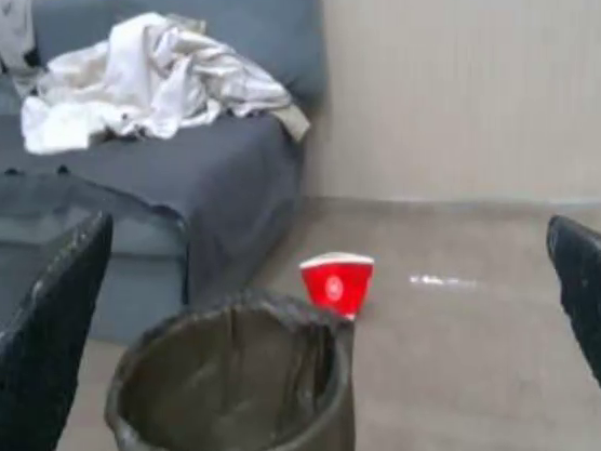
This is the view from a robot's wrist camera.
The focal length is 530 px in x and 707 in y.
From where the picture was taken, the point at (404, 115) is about 158cm away.
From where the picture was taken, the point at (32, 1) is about 166cm away.
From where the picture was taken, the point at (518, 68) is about 147cm away.
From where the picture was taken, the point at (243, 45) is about 146cm away.
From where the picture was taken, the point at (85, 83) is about 138cm away.
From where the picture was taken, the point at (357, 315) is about 114cm away.
